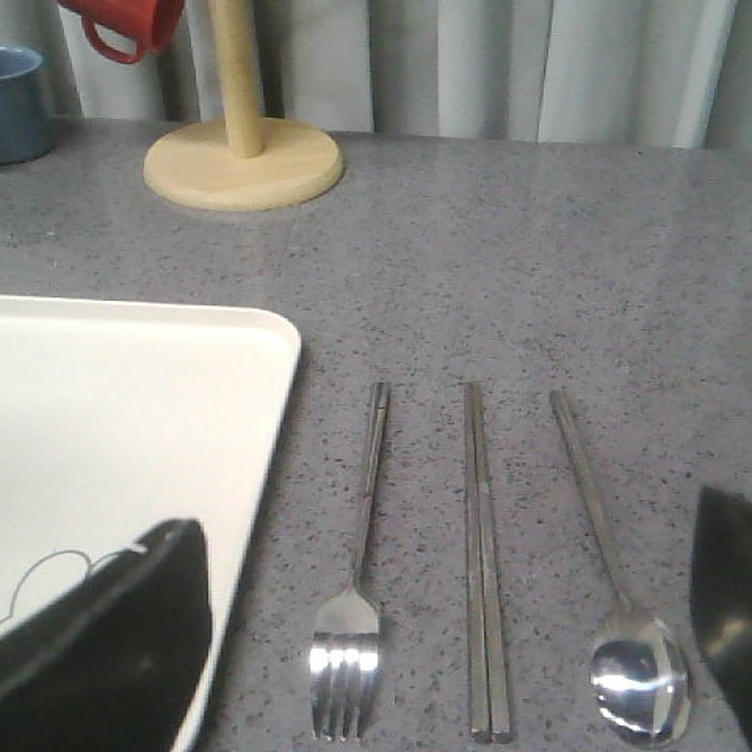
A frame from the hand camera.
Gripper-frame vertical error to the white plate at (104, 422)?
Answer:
9.1 cm down
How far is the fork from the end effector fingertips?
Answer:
18.9 cm
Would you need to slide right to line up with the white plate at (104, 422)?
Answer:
No
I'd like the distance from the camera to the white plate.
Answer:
37.7 cm
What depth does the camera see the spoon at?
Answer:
28.8 cm
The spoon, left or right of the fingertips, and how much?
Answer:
6.9 cm right
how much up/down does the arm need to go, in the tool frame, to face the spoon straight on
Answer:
14.0 cm down
